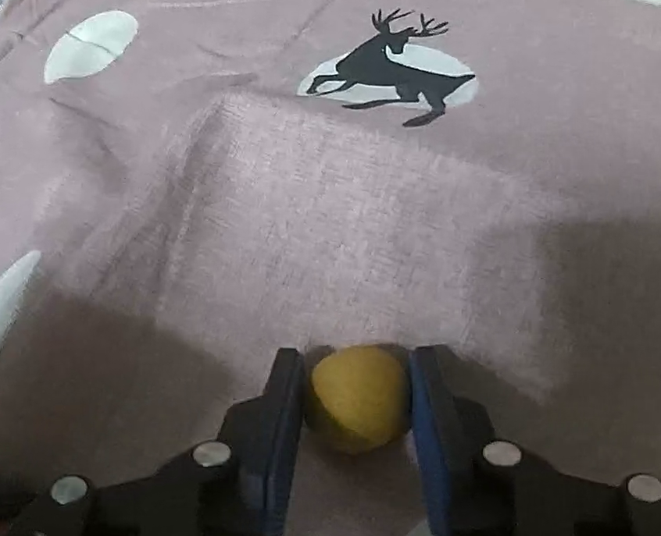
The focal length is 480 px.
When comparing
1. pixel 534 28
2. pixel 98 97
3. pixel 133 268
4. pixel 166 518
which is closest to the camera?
pixel 166 518

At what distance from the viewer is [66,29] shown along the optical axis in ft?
0.893

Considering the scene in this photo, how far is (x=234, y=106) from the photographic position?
150 mm

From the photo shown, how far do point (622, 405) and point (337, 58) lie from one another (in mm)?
174

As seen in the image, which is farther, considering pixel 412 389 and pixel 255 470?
pixel 412 389

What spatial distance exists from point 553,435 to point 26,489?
154 millimetres

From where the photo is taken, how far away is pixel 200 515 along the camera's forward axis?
67mm

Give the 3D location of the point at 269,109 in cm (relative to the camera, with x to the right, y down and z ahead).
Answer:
(-2.0, -5.0, 14.6)

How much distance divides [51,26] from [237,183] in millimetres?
276

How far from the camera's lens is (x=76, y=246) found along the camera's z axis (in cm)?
13.6

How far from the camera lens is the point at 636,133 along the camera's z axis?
0.147m

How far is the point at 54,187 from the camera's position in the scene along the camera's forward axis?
17.9 centimetres

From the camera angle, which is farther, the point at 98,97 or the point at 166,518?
the point at 98,97

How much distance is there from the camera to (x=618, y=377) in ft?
0.337

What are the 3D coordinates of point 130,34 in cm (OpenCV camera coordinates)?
(-12.4, -13.9, 24.8)

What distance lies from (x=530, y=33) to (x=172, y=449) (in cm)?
21.9

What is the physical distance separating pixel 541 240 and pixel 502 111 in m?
0.070

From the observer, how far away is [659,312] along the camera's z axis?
99mm

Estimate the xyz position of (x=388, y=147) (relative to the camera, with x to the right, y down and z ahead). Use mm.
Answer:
(16, -33, 129)

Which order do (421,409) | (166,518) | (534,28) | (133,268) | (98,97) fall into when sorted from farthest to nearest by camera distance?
1. (98,97)
2. (534,28)
3. (133,268)
4. (421,409)
5. (166,518)

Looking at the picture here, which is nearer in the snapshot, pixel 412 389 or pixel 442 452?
pixel 442 452

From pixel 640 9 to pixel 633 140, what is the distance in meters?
0.108

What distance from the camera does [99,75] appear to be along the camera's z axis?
23.0cm
